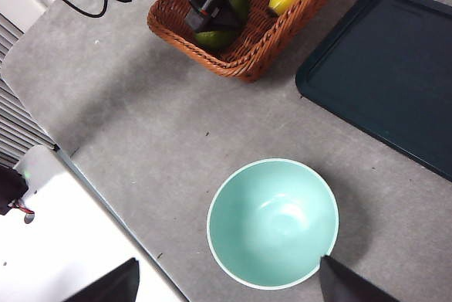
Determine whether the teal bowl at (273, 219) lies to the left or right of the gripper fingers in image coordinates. Right
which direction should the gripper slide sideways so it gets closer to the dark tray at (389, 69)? Right
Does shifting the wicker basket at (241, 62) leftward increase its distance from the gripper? No
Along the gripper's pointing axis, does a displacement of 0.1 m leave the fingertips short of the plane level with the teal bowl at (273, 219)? Yes
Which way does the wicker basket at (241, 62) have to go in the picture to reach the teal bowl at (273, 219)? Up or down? Down
